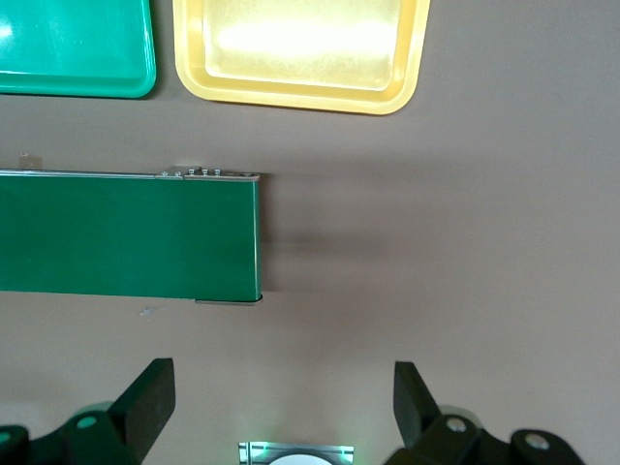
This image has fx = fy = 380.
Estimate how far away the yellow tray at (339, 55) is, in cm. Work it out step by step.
Real size ≈ 26.4 cm
Opposite edges: (176, 57), (419, 57)
Size in the image = 419 - 176 = 243 px
Distance = focal length × real size / size in the image = 380 × 26.4 / 243 = 41.3 cm
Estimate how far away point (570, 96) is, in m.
0.429
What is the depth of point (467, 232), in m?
0.492
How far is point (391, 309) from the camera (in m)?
0.537
